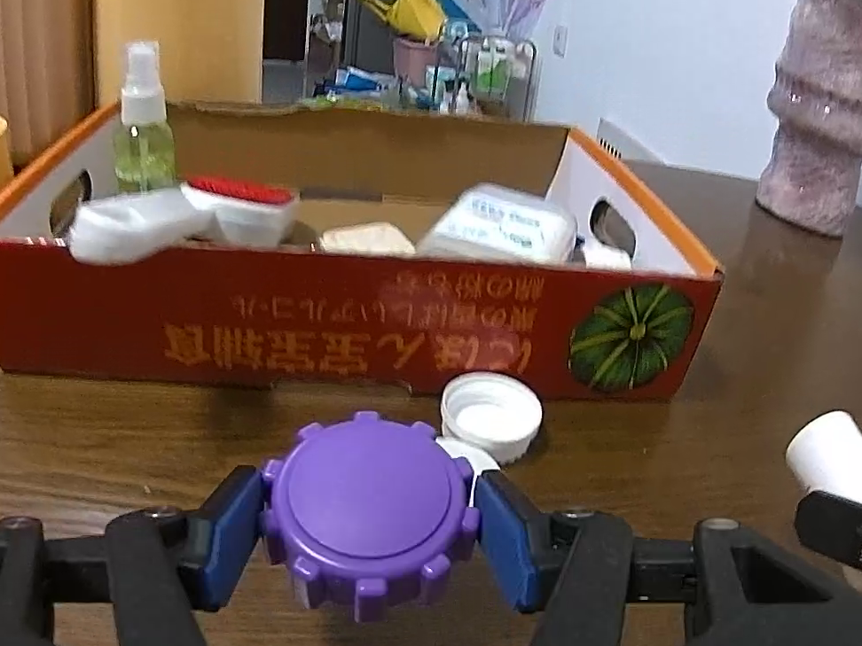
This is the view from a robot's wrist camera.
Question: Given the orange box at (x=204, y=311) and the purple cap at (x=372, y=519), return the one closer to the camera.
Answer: I'd say the purple cap.

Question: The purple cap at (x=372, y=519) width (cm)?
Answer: That'd be about 4.4 cm.

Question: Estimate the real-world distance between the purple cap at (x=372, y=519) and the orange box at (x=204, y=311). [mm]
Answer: approx 146 mm

